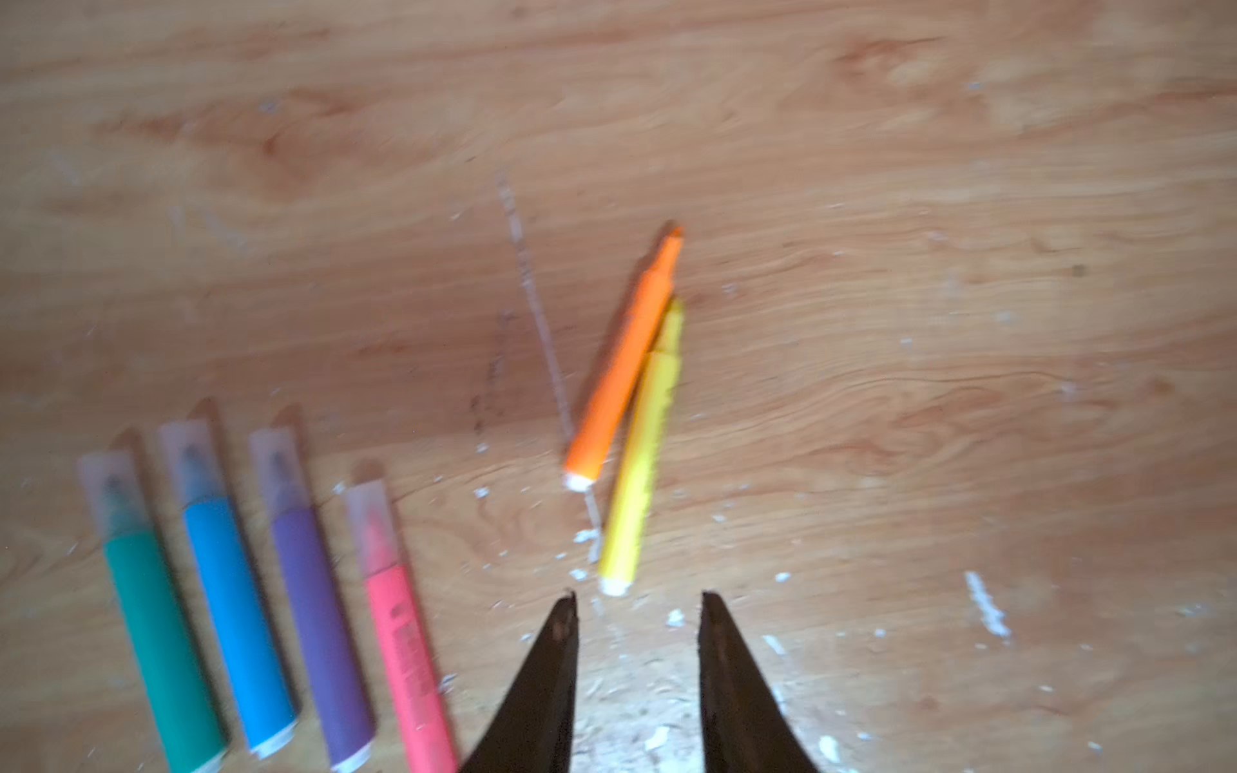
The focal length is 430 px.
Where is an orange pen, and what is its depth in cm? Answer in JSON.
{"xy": [612, 395], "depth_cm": 19.2}
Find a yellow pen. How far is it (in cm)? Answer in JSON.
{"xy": [638, 473], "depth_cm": 18.7}
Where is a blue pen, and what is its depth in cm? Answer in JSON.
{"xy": [238, 616], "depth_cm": 17.7}
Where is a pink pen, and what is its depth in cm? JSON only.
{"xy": [393, 605], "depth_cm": 17.9}
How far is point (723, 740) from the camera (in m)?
0.08
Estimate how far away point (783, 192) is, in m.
0.22
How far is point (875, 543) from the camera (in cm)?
19.7
